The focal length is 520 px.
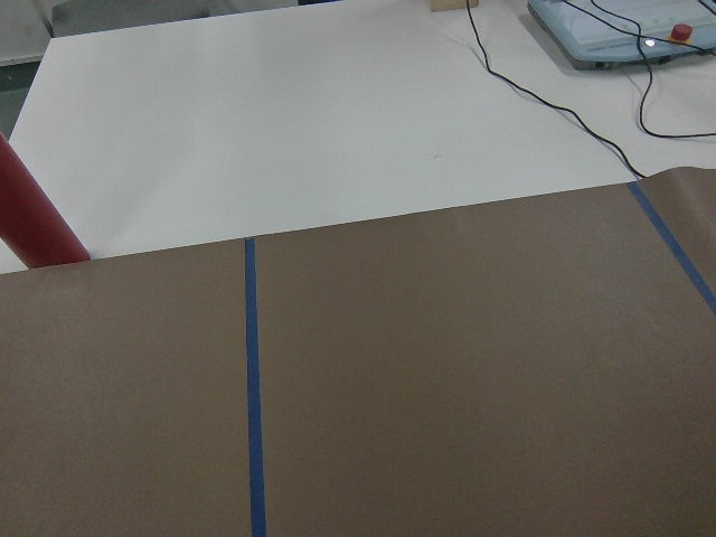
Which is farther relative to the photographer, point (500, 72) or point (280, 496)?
point (500, 72)

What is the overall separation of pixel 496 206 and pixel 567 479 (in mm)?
271

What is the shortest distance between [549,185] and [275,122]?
16.48 inches

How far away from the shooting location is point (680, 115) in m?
0.77

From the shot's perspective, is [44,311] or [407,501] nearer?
[407,501]

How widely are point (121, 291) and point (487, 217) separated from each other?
36.5 cm

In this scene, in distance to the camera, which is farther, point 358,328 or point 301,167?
point 301,167

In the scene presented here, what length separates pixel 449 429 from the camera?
398mm

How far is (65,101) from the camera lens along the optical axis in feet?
2.88

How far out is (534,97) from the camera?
81.5 centimetres

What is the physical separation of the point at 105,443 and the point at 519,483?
0.31 m

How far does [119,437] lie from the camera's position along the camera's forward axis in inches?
16.04

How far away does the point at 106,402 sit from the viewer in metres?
0.43

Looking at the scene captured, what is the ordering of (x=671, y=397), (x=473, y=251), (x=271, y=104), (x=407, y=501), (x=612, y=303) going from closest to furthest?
(x=407, y=501) < (x=671, y=397) < (x=612, y=303) < (x=473, y=251) < (x=271, y=104)

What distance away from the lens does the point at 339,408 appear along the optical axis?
16.25 inches

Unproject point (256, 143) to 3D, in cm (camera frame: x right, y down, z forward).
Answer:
(-15.3, -19.2, 78.2)

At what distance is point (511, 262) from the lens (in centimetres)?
49.1

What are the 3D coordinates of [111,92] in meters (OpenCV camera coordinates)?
(-0.422, -0.306, 0.886)

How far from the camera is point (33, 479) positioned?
39.1 cm

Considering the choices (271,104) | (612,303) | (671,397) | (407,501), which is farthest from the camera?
(271,104)

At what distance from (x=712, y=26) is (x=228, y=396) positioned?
961 mm

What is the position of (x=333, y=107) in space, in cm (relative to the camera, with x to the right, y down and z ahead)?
(-3.9, -26.0, 82.6)

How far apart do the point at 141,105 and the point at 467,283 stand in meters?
0.66
